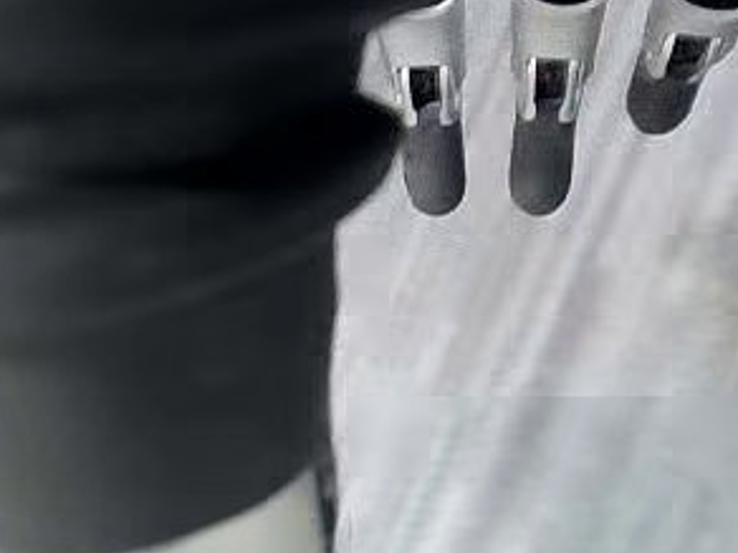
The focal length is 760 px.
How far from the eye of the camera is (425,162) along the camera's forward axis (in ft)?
0.523

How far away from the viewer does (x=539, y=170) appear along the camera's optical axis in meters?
0.173

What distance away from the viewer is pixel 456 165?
16.6 cm

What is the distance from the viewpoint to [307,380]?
0.215ft

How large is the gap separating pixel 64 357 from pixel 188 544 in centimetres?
1.7

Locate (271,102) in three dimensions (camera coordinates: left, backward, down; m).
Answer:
(0.007, -0.056, -0.013)

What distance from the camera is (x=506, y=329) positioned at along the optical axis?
0.550 meters

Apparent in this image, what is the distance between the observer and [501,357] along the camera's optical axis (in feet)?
1.819

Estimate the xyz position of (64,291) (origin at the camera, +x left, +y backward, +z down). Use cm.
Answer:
(2.0, -5.4, 0.1)

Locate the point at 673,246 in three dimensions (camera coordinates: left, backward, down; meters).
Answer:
(-0.219, -0.520, -0.021)

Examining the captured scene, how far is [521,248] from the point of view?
0.538 metres

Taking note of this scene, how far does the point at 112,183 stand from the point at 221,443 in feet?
0.071

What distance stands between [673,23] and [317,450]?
0.103 meters

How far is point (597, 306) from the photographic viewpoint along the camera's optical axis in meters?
0.536

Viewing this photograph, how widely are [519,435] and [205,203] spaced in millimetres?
536

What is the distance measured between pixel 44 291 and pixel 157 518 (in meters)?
0.020

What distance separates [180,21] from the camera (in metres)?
0.049
